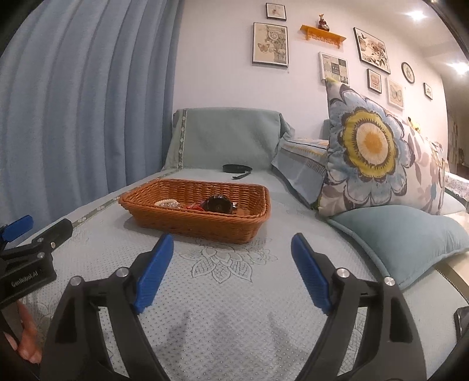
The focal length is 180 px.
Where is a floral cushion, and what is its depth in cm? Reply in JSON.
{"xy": [380, 161], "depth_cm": 33.1}
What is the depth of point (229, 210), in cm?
34.7
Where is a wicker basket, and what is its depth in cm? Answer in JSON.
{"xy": [215, 226], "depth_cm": 28.9}
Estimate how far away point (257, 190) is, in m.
0.43
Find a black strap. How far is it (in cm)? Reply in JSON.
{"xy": [228, 168], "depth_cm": 112.1}
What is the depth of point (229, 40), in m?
1.16
